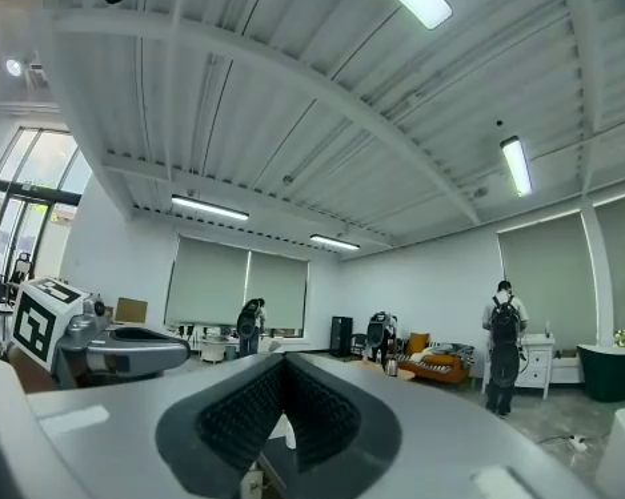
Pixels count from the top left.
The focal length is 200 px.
At what distance from the camera does point (193, 342) appear, in meters? -> 3.71 m
2.2 m: is point (288, 329) farther than that from the camera? True or false? -> true
How far does the camera sit from point (120, 317), in meters? -> 2.86 m
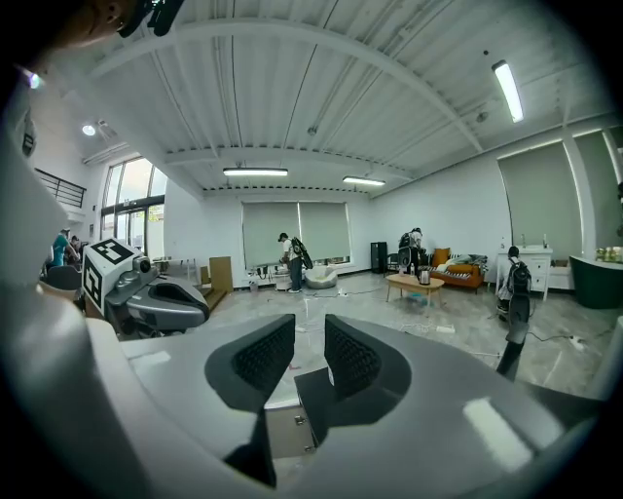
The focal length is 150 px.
At what distance from the camera does point (393, 145) appear, in meters? -> 2.35 m
4 m: is point (434, 302) farther than that from the camera? True or false? -> false
How far does the camera sit from point (364, 193), in meters? -> 5.39 m
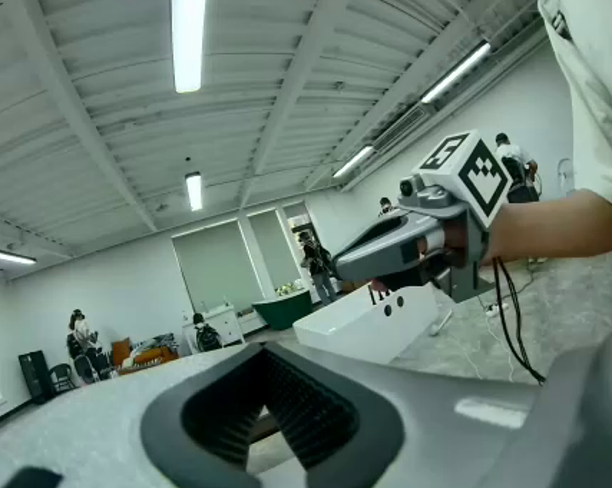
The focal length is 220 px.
At what distance from the camera does point (337, 128) appear, in meters? -> 3.42 m
1.7 m: is point (141, 357) farther than that from the camera? True or false? -> true
How far does the camera sit from point (456, 286), in meters? -> 0.22 m
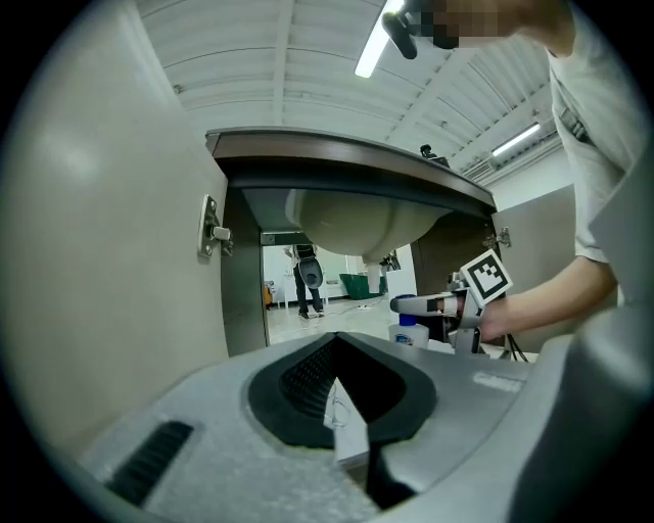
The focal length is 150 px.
At what distance from the camera does point (334, 313) appear, in meters? -> 2.54 m
0.5 m: is point (450, 170) farther than that from the camera? True or false? -> false
How far does the camera sit from point (250, 270), in meters? -> 0.40 m
